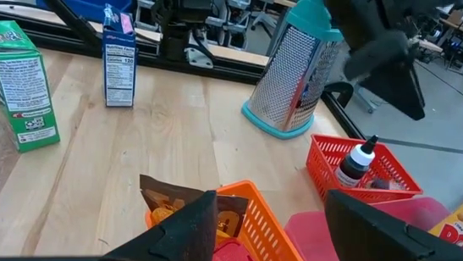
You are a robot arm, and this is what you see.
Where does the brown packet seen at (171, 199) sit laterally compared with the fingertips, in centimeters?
left by 6.4 centimeters

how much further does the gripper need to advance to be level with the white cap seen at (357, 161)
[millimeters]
232 millimeters

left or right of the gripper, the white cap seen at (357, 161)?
right

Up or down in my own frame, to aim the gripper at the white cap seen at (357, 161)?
down

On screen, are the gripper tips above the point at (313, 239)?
yes

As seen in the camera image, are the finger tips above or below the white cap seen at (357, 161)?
below

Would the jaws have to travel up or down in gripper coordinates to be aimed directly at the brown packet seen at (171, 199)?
down

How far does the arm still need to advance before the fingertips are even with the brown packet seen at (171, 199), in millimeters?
80 millimeters

